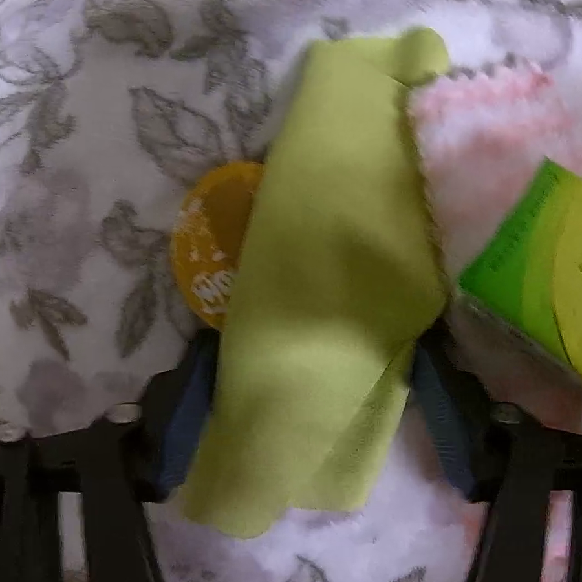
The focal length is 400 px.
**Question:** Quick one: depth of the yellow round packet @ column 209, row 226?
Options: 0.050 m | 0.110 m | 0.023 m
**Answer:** 0.110 m

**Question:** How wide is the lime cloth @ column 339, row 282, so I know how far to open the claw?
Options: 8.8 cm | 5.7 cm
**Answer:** 5.7 cm

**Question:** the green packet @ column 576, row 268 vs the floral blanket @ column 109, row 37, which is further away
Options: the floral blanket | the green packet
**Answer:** the floral blanket

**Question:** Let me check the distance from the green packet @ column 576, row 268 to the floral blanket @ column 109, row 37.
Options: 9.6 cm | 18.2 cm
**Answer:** 18.2 cm

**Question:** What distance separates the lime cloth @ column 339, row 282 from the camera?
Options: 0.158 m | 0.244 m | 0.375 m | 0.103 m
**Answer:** 0.103 m

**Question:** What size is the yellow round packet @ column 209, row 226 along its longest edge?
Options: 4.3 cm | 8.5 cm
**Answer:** 4.3 cm

